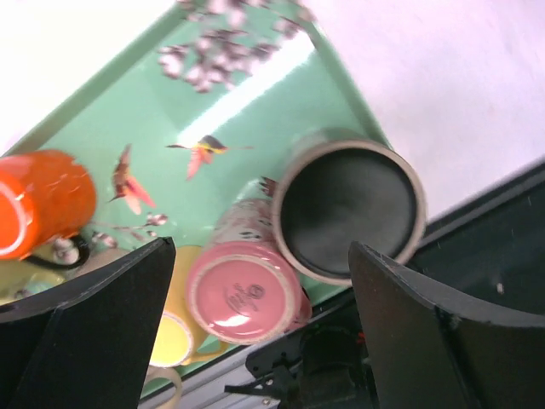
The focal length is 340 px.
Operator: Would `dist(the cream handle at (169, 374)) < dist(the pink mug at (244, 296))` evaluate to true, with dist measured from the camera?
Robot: no
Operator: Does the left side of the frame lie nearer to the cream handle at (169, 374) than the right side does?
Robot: yes
